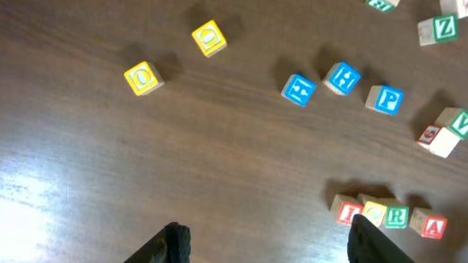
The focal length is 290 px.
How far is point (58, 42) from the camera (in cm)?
35.9
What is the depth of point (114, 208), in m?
0.40
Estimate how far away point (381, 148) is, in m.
0.40
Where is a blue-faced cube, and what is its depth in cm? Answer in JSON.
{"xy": [299, 89], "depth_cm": 35.4}
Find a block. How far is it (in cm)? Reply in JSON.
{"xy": [144, 79], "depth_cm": 34.2}
